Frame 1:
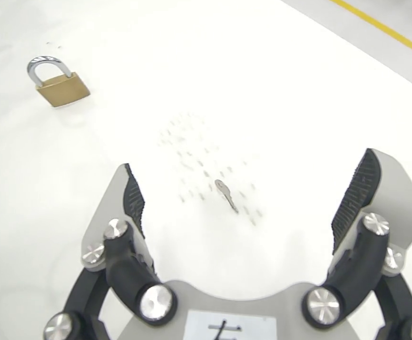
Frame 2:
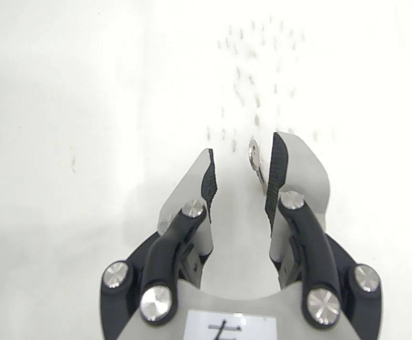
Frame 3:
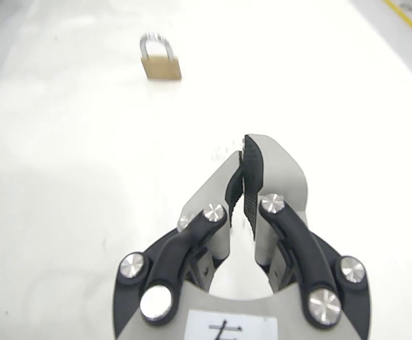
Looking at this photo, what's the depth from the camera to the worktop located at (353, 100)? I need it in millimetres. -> 258 mm
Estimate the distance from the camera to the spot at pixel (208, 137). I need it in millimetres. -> 249 mm
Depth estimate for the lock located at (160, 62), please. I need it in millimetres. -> 277 mm
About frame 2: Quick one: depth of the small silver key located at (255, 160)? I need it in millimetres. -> 142 mm
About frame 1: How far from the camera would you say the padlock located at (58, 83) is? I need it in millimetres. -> 261 mm
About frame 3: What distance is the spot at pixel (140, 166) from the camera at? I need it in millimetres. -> 244 mm
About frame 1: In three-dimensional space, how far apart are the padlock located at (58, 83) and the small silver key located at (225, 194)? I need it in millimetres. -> 229 mm
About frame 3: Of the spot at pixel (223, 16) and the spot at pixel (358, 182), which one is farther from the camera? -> the spot at pixel (223, 16)
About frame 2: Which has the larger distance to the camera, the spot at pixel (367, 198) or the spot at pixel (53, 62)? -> the spot at pixel (53, 62)
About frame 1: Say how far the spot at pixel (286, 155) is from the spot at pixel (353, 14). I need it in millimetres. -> 1982 mm
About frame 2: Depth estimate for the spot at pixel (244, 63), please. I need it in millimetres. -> 149 mm
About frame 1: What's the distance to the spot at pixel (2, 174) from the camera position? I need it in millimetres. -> 255 mm
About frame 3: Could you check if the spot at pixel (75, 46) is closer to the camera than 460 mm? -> yes
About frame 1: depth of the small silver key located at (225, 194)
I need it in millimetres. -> 220 mm
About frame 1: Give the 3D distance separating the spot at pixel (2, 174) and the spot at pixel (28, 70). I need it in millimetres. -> 116 mm
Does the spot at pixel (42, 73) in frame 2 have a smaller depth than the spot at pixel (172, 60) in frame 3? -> yes
